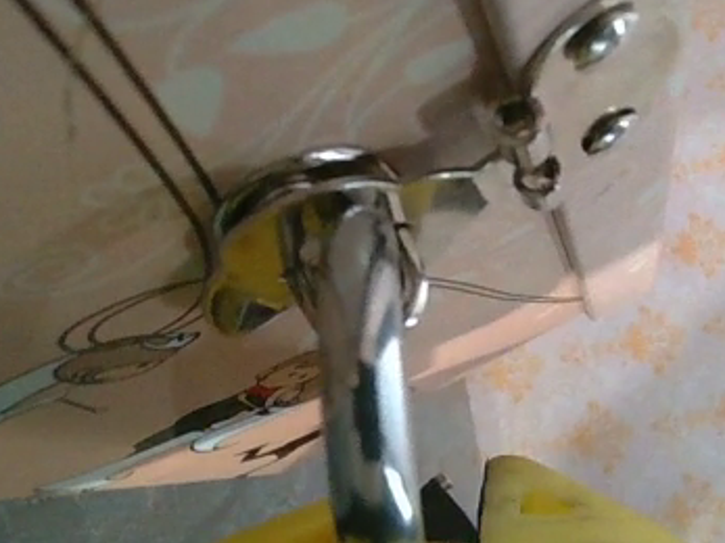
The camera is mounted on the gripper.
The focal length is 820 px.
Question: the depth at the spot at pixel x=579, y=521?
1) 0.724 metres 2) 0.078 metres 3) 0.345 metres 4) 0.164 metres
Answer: 2) 0.078 metres

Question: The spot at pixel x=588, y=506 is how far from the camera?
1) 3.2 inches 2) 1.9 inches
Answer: 1) 3.2 inches

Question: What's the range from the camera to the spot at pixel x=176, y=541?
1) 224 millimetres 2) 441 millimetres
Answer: 1) 224 millimetres

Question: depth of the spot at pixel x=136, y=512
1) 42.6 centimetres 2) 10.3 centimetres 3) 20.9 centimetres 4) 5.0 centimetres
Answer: 3) 20.9 centimetres

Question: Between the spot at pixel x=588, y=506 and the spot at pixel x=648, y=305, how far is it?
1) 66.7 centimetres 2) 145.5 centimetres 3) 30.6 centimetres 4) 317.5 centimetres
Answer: 1) 66.7 centimetres

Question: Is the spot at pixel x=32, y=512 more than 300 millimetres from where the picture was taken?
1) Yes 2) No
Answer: 2) No

